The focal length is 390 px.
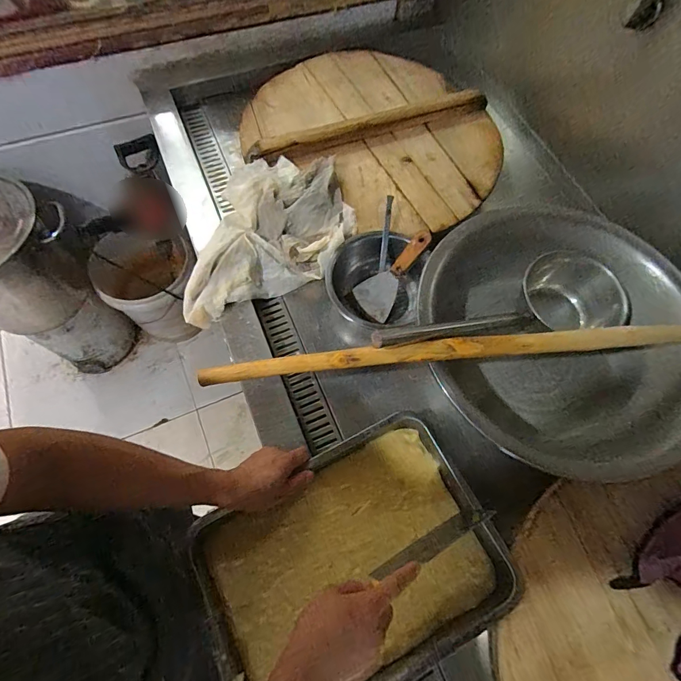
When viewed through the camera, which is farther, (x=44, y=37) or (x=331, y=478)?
(x=44, y=37)

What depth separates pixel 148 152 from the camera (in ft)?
3.718

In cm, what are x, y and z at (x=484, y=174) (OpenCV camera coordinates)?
(30.5, -35.1, 82.9)

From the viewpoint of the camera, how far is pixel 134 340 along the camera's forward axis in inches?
60.21

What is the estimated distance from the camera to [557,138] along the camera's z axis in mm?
1081

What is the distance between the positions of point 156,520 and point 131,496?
0.129 m

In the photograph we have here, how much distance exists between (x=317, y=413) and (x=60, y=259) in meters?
0.886

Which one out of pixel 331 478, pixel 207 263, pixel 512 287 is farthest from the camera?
pixel 512 287

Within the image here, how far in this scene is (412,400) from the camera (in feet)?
2.296

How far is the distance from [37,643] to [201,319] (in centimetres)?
48.7

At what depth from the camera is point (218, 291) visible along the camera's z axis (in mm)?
700

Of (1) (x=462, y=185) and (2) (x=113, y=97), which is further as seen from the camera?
(2) (x=113, y=97)

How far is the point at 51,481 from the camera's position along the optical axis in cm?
38.6

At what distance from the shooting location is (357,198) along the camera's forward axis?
0.817 meters

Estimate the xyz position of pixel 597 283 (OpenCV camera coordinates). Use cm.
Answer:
(45.7, -10.1, 69.6)

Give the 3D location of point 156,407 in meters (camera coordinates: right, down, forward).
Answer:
(-0.693, 0.252, 1.473)

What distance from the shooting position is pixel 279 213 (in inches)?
30.43

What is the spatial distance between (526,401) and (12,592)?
0.708 meters

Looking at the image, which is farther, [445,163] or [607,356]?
[445,163]

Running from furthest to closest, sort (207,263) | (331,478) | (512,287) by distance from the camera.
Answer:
(512,287), (207,263), (331,478)

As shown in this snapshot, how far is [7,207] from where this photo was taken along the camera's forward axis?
1.008 m

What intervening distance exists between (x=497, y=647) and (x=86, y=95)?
1405 mm

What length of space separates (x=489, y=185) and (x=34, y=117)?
3.669ft
